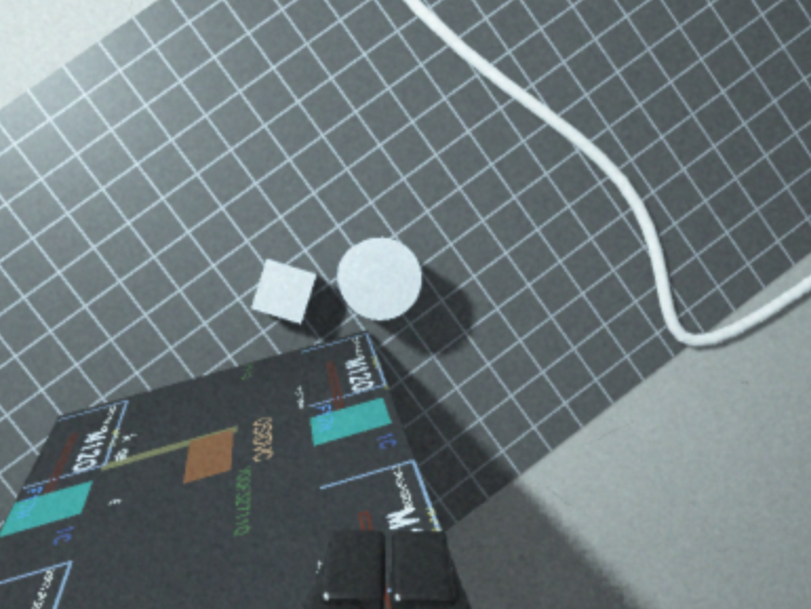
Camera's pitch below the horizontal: 83°
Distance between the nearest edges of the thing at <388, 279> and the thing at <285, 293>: 0.011 m
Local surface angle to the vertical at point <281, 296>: 90°
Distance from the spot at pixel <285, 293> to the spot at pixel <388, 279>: 0.054 m
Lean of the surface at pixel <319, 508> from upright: 17°
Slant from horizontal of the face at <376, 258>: 0°
